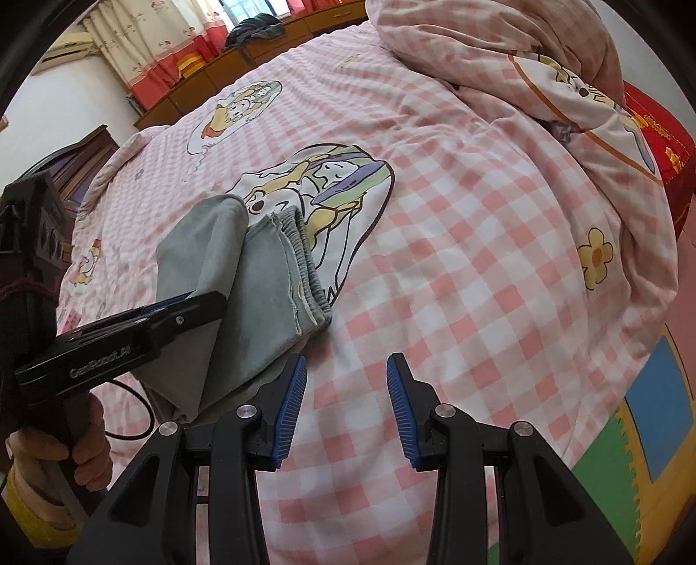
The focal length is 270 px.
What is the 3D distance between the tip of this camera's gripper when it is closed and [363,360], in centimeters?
3.0

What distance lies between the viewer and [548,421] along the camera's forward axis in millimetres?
126

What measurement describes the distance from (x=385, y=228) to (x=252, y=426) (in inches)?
7.01

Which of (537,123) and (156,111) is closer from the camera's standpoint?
(537,123)

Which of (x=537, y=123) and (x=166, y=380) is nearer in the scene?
(x=166, y=380)

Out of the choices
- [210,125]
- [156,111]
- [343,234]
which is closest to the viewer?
[343,234]

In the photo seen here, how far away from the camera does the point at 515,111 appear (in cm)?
18.9

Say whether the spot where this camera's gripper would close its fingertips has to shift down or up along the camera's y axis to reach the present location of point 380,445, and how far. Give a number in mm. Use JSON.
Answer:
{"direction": "down", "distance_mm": 50}

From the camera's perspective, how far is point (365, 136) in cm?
30.2

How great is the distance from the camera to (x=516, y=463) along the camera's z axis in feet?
0.17

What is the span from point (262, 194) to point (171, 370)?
0.24 metres

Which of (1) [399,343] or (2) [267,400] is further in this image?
(1) [399,343]

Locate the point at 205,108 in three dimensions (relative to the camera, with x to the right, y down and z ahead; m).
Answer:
(-0.515, -0.662, 0.689)

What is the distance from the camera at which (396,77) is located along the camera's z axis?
303 mm

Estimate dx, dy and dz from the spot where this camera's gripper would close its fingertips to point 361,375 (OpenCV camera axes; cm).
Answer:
(0.6, 1.2, 2.4)

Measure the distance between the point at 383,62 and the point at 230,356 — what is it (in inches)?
19.20

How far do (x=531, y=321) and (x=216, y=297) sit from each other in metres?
0.21

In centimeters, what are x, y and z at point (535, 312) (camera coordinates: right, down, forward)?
(12.2, 1.3, 14.4)

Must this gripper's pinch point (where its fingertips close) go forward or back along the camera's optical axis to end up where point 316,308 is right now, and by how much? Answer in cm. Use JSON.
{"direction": "forward", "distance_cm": 5.0}

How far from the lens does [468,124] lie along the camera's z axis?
240 mm

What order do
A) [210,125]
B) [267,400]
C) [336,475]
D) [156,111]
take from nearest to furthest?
[267,400] < [336,475] < [210,125] < [156,111]

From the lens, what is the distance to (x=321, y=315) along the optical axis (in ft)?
0.59

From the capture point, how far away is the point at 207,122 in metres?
0.62

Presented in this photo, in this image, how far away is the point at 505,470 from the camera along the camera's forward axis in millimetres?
59

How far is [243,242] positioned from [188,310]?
0.12m

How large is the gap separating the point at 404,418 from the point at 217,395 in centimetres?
15.5

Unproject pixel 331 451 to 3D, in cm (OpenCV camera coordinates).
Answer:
(-1.0, 9.2, 13.6)
